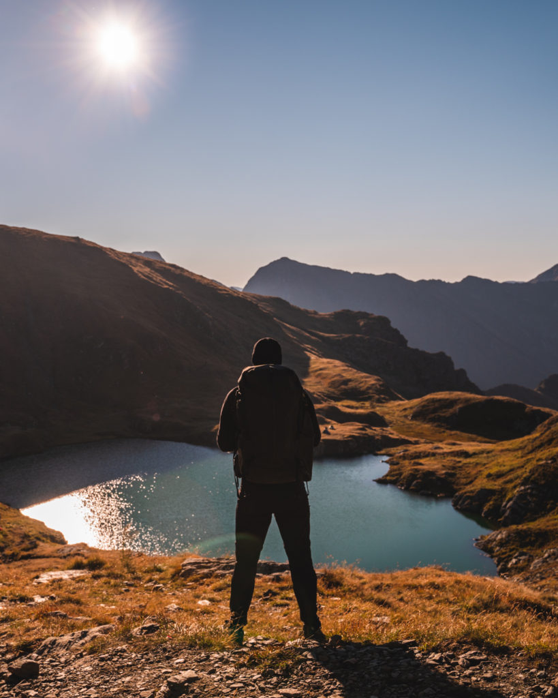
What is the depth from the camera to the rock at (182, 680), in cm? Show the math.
Edges: (168, 688), (198, 675)
Real size across the line of sight ~ 38.8 cm
Size in pixels = sqrt((198 - 168)**2 + (688 - 675)**2) = 33 px
Focal length ~ 450 px
Distance from the camera = focal length * real size / size in pixels = 450 * 38.8 / 33 = 529.1 cm
